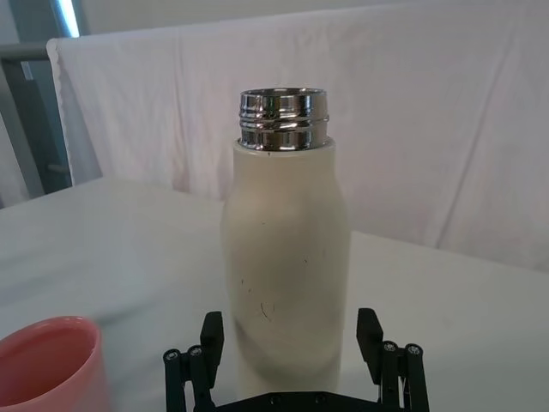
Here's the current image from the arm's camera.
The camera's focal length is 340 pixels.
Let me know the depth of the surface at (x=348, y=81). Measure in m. 0.490 meters
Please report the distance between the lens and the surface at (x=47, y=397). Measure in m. 0.171 meters
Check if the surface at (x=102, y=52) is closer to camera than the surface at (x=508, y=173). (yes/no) No
